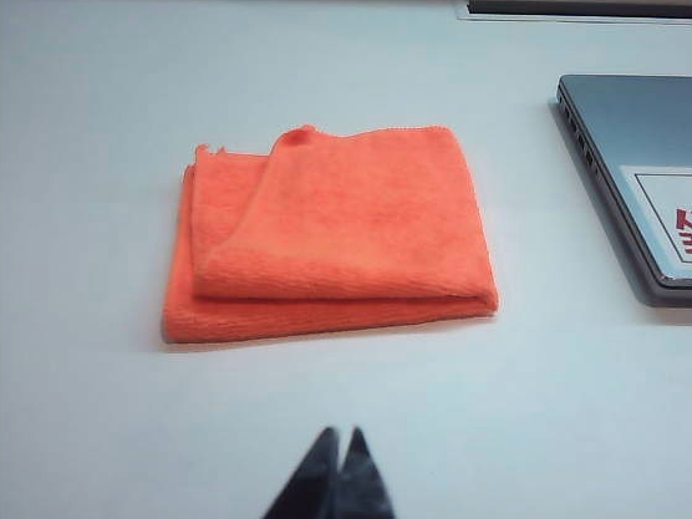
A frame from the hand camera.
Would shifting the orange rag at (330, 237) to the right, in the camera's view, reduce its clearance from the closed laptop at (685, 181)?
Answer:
Yes.
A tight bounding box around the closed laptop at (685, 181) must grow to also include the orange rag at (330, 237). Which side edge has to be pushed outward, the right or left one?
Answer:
Left.
